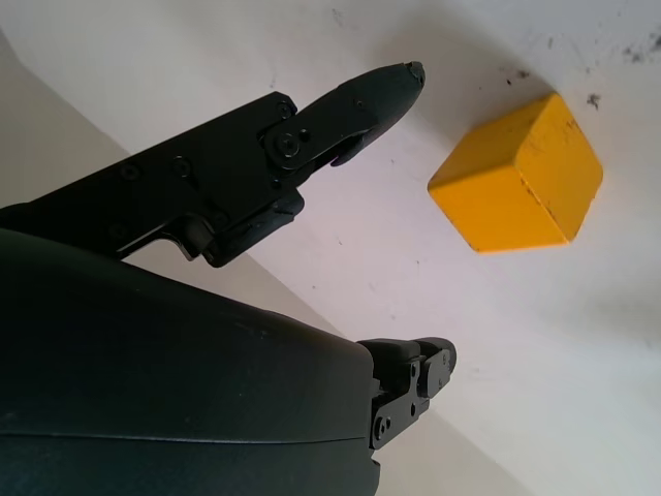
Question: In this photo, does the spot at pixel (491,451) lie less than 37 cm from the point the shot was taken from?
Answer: No

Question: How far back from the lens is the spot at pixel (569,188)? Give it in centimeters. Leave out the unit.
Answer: 16.7

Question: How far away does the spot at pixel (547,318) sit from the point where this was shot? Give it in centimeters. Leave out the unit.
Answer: 27.8

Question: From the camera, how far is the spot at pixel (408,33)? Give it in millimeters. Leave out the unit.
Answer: 193

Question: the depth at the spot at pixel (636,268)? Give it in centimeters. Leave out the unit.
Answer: 20.4

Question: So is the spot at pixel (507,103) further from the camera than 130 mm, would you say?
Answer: Yes

